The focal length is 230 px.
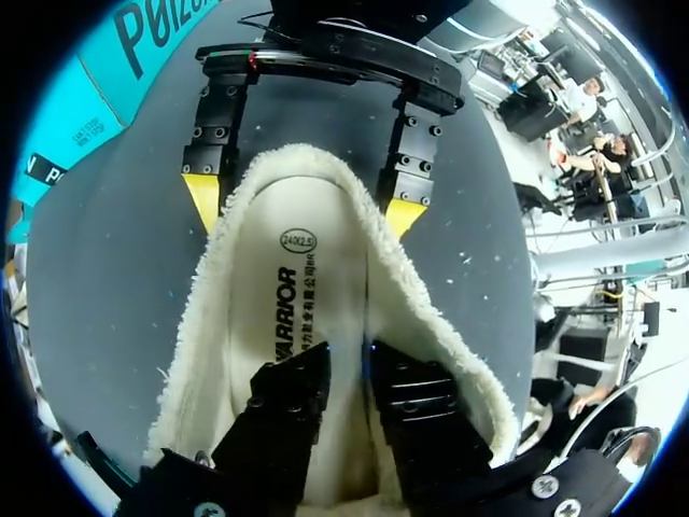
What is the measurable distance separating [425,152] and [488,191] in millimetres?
133

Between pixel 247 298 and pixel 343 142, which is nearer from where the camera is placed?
pixel 247 298

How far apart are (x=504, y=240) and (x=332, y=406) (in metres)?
0.20

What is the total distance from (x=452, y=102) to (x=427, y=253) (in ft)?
0.33

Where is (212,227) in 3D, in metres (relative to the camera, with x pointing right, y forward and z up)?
(-0.058, 0.081, 0.016)

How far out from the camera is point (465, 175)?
17.8cm

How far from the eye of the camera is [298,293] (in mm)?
105

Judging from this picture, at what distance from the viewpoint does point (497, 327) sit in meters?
0.17

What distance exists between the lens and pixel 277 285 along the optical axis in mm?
102

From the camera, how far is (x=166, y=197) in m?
0.11

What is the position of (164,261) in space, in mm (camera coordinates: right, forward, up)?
(-117, 106, 3)

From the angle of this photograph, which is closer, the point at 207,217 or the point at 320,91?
the point at 207,217

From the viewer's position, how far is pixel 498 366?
0.549 feet

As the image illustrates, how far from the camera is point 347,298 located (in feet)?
0.36

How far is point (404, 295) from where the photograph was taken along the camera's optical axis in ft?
0.28

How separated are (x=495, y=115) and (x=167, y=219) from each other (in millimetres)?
2243

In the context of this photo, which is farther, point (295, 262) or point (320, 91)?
point (320, 91)

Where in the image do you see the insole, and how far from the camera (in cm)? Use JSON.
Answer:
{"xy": [307, 270], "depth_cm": 10.6}
